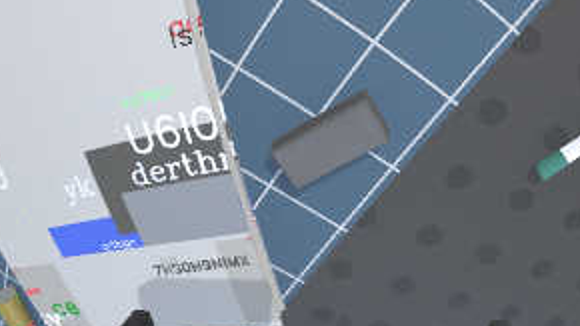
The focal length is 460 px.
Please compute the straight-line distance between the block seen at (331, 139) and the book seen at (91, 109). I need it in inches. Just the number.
4.1
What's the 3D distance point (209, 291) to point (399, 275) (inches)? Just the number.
3.9
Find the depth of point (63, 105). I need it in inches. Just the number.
7.5
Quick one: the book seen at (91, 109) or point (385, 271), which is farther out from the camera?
point (385, 271)
